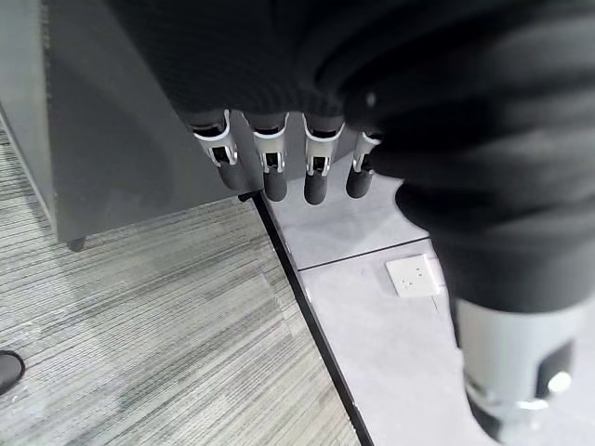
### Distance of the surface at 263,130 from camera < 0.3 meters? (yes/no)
yes

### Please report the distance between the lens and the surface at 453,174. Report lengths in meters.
0.063

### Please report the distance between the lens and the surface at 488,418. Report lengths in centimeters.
10.5

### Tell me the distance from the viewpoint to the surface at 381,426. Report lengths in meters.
0.813

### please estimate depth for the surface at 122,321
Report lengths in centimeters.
58.2

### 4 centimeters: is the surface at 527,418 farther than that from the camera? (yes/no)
yes

